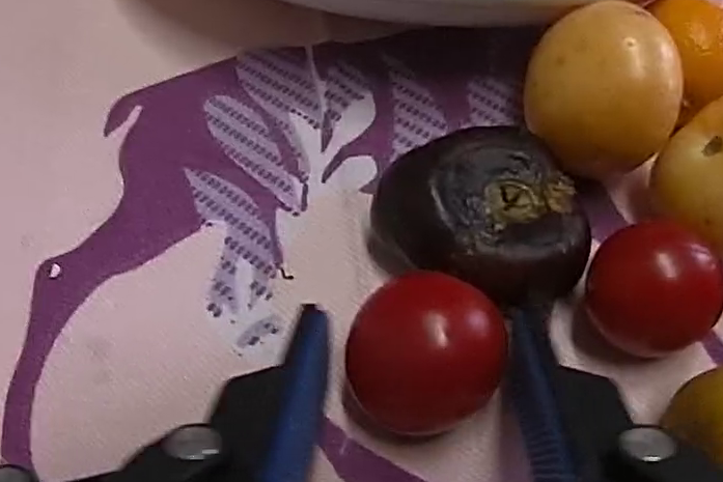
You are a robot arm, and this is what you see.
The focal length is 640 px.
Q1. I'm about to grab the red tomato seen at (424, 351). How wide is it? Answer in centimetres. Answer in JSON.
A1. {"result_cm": 3.0}

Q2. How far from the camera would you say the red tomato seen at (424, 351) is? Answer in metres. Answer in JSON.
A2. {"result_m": 0.108}

